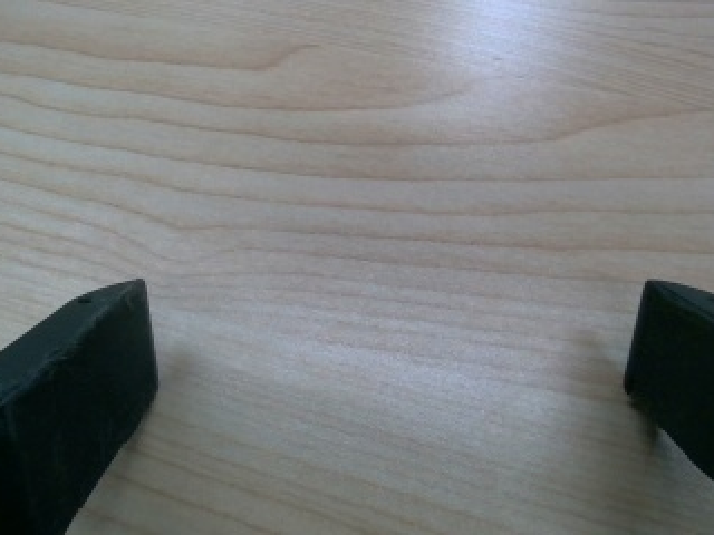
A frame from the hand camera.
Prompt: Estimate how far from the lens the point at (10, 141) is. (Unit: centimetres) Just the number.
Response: 12.4

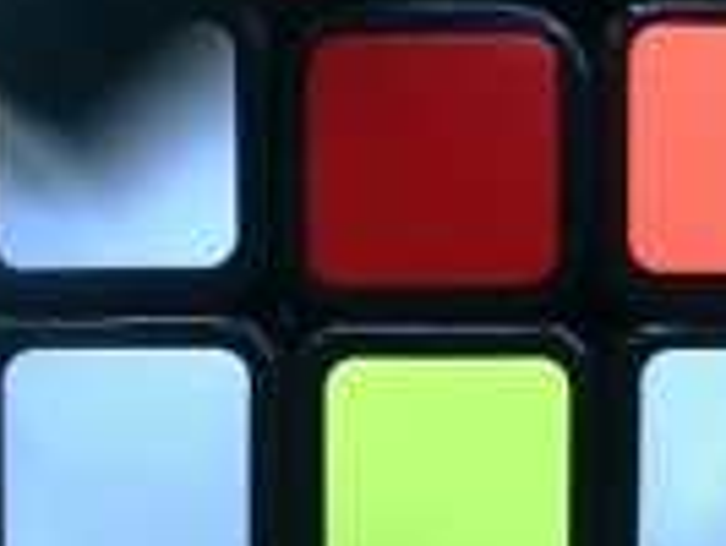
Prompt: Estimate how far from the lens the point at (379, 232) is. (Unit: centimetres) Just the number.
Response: 7.8

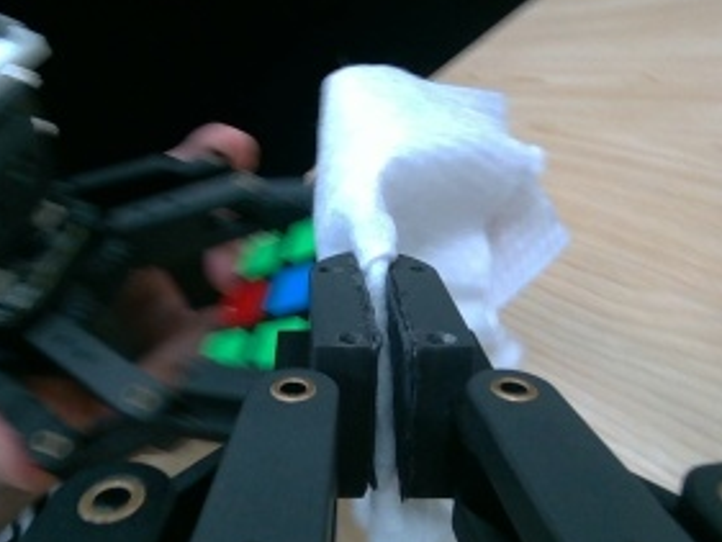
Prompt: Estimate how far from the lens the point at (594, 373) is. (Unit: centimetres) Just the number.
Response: 22.4

